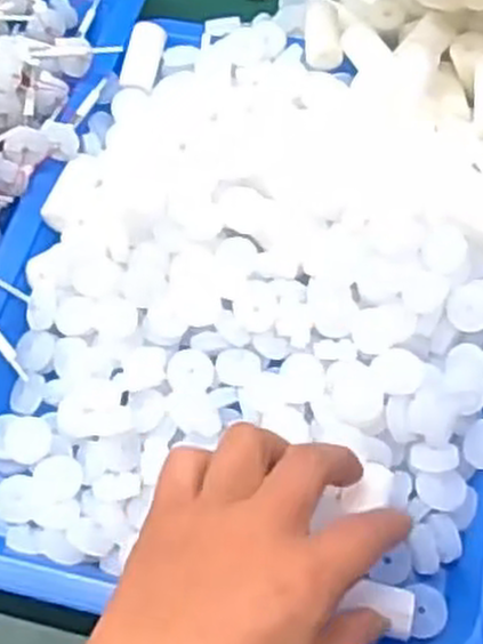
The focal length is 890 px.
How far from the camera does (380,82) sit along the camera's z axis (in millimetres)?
470

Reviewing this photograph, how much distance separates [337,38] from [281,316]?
0.562ft

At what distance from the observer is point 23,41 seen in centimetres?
46.6

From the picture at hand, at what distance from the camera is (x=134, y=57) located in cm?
49.8

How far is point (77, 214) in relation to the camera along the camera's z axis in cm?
44.7

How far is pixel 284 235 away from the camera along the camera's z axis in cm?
44.2

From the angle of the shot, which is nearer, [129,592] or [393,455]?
[129,592]

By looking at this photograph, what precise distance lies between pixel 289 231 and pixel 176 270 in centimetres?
5.9

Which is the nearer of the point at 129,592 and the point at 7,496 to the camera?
the point at 129,592

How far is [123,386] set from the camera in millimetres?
423

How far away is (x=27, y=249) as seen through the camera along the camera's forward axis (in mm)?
444

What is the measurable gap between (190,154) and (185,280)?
0.224ft

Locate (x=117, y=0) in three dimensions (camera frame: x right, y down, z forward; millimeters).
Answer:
(-74, -191, 518)

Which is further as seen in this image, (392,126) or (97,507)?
(392,126)

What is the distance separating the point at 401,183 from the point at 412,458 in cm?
13.7

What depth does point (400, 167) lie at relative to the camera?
44.6 cm

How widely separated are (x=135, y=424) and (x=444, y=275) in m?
0.157

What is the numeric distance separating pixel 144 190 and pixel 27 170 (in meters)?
0.061

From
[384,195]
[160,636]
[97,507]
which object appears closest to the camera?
[160,636]

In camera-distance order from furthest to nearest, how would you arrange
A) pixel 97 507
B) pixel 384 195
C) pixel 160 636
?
pixel 384 195, pixel 97 507, pixel 160 636

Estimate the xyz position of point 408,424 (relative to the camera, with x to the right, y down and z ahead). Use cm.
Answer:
(7.2, 4.4, 39.0)

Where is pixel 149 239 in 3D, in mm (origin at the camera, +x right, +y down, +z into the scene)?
(-45, -41, 435)

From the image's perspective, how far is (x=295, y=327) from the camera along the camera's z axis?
0.422 m
